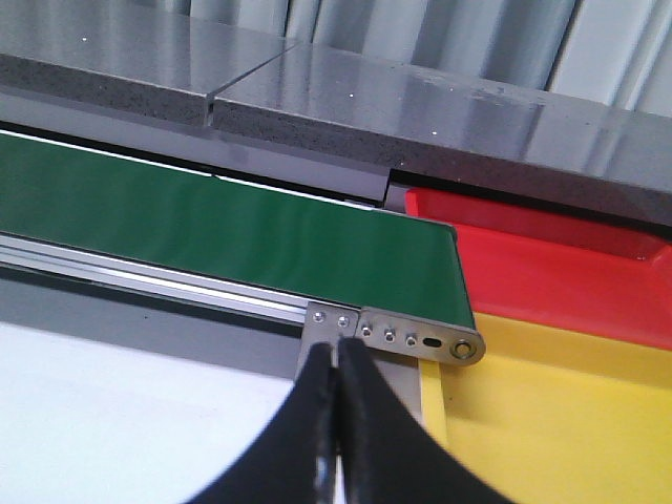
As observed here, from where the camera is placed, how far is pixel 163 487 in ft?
0.897

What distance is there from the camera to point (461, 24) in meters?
1.155

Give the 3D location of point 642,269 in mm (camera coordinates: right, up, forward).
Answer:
(364, -35, 614)

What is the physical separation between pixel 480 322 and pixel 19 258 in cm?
33.2

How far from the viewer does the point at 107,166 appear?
1.450 feet

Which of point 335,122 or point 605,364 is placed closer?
point 605,364

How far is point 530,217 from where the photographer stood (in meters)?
0.622

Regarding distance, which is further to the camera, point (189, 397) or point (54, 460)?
point (189, 397)

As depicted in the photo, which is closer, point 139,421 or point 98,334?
point 139,421

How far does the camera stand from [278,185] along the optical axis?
658 mm

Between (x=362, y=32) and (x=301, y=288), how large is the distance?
97.8 centimetres

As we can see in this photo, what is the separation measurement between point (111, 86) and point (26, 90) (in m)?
0.109

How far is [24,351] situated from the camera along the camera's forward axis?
0.338 meters

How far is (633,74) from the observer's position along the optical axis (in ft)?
3.703

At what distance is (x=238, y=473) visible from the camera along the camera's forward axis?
2.65 inches

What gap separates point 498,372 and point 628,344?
10.9cm

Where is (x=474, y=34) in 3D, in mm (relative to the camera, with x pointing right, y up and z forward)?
(315, 459, 1161)

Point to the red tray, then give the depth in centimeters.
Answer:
(558,268), 57.8 centimeters

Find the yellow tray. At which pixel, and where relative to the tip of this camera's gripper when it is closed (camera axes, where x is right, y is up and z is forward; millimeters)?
(558, 410), offset (158, -90, 256)
